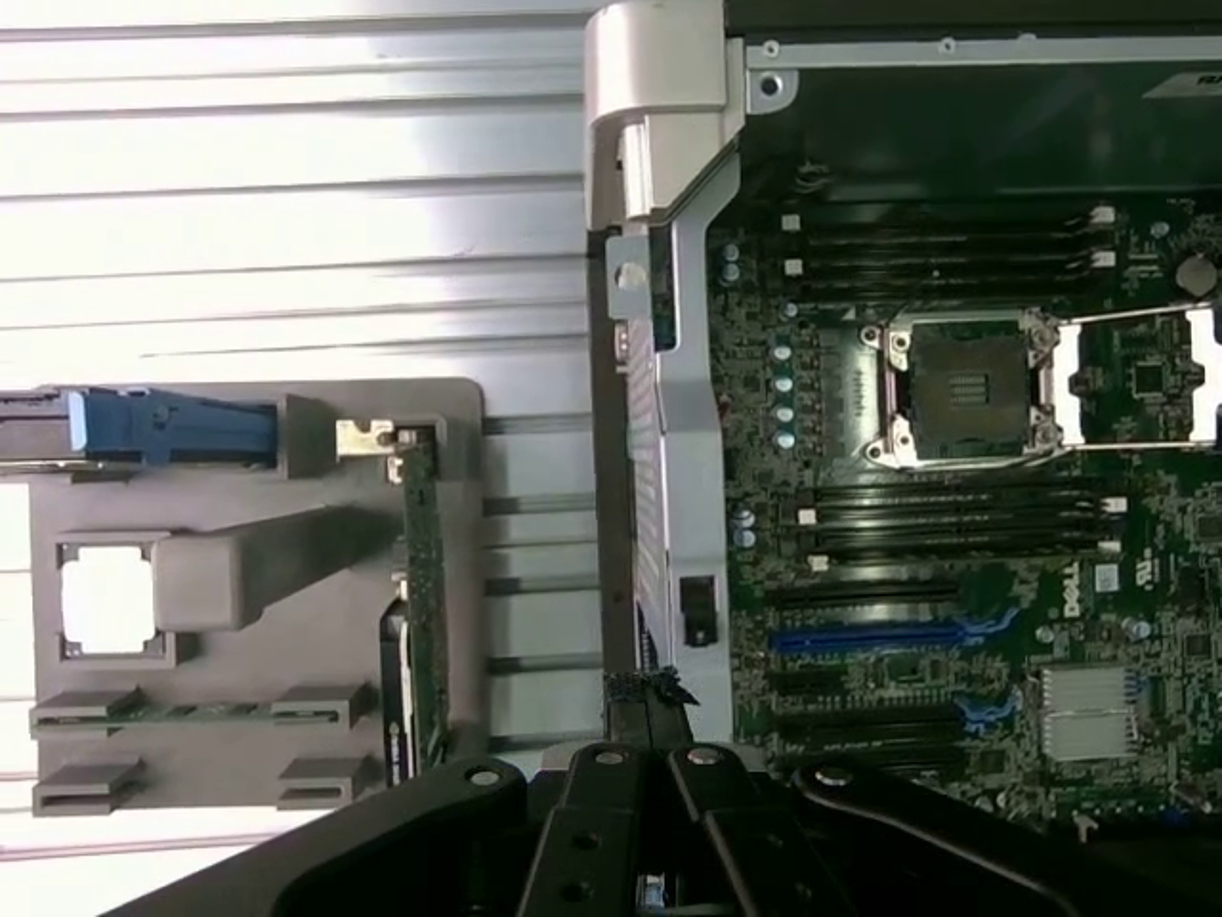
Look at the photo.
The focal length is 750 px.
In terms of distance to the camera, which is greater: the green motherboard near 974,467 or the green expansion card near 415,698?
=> The green motherboard
